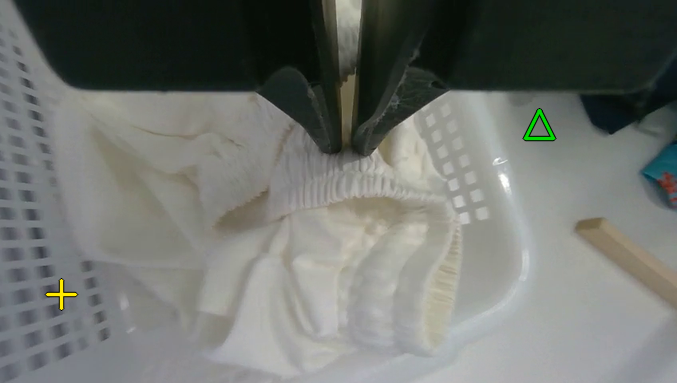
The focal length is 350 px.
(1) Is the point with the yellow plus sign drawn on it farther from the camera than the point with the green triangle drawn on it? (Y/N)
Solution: N
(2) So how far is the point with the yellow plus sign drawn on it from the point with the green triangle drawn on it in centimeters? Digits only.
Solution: 39.5
